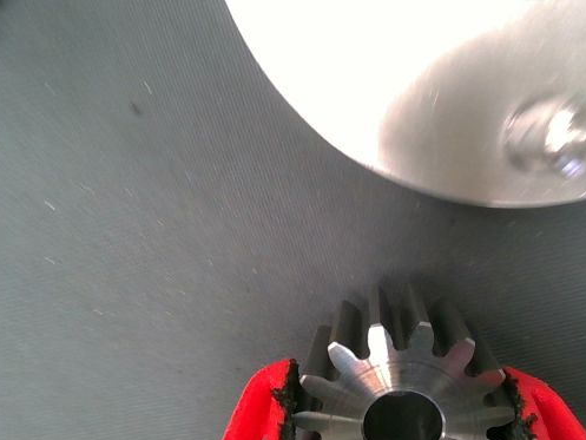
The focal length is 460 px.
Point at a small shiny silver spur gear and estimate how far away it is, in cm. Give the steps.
Position in the image: (403, 419)
Endpoints: (302, 384), (509, 421)
Apparent size = sqrt((509 - 302)^2 + (421 - 384)^2) = 210 px
Real size ≈ 3.9 cm
Depth = focal length * real size / apparent size = 460 * 3.9 / 210 = 8.5 cm
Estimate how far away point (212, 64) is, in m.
0.103
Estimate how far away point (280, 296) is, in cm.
11.7
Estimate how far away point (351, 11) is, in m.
0.094
